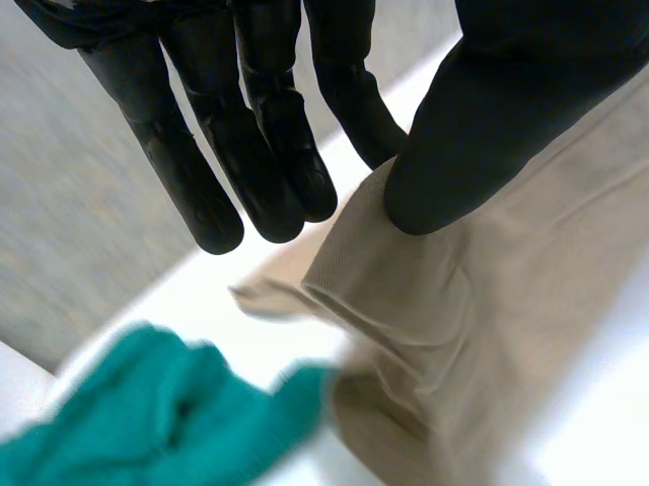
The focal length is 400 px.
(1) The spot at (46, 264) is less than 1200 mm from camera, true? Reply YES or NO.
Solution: YES
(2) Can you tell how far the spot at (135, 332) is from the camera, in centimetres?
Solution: 49.0 cm.
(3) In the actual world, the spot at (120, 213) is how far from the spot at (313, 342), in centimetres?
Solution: Close to 44.6 cm.
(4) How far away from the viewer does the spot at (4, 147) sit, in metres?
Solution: Maybe 0.592 m.
